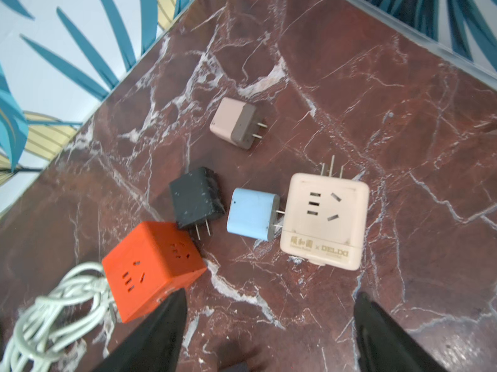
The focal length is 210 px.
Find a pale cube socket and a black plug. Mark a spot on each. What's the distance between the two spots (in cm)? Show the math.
Pale cube socket: pixel (325, 221), depth ≈ 14.9 cm
Black plug: pixel (196, 198), depth ≈ 21.8 cm
Offset in the image plane ≈ 11.5 cm
Depth offset = 21.8 - 14.9 = 6.9 cm
Total distance = √(offset in the image plane² + depth offset²) = √(11.5² + 6.9²) = 13.4 cm
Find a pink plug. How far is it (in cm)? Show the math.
Position in the image: (234, 123)
Edge pixels: (215, 111), (258, 131)
Span in the image = √((258 - 215)² + (131 - 111)²) = 47 px
Physical span ≈ 5.1 cm
Distance = focal length × physical span / span in the image = 210 × 5.1 / 47 = 22.8 cm
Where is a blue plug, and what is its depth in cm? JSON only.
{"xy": [252, 214], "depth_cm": 19.7}
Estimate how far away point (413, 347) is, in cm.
6.3
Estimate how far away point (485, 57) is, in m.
0.23
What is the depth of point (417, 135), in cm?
19.4
